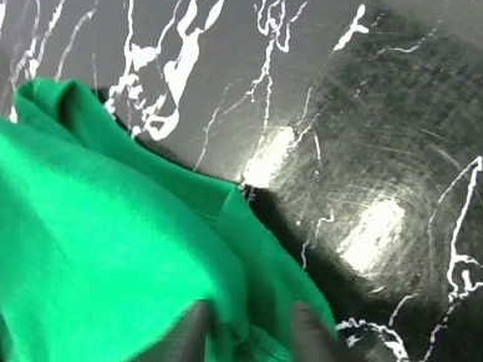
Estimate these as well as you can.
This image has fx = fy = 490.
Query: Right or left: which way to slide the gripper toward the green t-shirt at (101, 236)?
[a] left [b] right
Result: [a] left
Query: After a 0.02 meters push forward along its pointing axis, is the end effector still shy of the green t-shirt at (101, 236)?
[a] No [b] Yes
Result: [b] Yes
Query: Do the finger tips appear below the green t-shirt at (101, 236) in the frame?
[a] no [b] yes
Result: [b] yes
